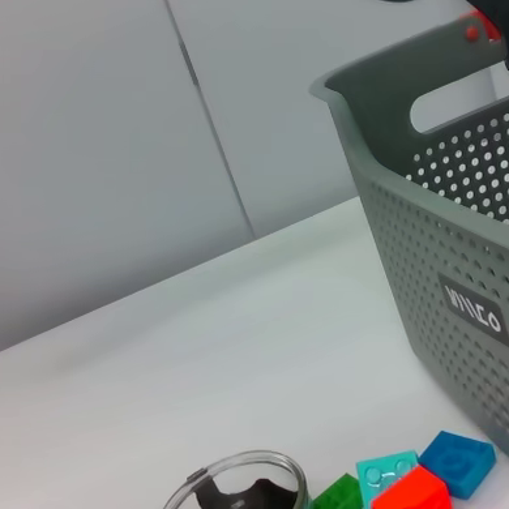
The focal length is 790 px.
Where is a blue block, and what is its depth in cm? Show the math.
Location: (458, 460)
Edge pixels: (433, 439), (483, 479)
Size in the image = √((483 - 433)² + (479 - 439)²) = 64 px
True size ≈ 3.2 cm
Depth = focal length × true size / size in the image = 790 × 3.2 / 64 = 39.5 cm
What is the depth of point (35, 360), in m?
0.739
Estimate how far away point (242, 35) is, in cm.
80.6
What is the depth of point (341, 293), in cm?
65.7
